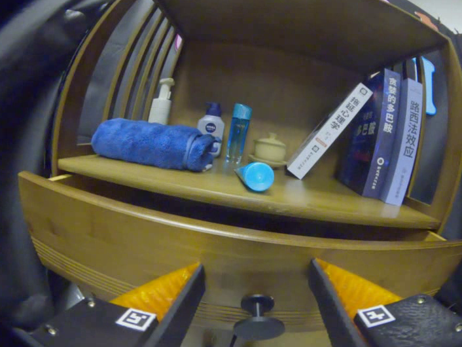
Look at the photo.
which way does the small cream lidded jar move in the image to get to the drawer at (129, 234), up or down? down
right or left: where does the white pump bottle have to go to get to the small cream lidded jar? right
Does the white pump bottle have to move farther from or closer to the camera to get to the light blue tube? closer
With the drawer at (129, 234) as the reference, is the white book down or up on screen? up
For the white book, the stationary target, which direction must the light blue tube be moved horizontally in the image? right
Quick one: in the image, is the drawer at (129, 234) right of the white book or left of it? left
